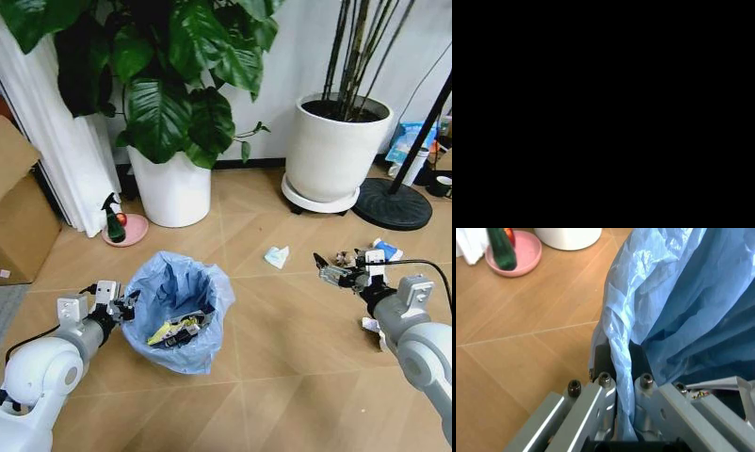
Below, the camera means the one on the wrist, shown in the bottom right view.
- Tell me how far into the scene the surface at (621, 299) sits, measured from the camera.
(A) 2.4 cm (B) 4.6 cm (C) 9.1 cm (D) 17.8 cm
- C
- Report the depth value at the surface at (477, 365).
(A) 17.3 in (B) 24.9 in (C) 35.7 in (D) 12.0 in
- A
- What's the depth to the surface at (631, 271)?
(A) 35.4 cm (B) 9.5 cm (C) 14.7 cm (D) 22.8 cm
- B
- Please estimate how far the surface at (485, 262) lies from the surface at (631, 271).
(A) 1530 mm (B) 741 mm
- B
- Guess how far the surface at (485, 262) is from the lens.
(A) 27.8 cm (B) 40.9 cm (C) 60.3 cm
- C
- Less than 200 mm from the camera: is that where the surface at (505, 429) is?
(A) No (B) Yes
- A
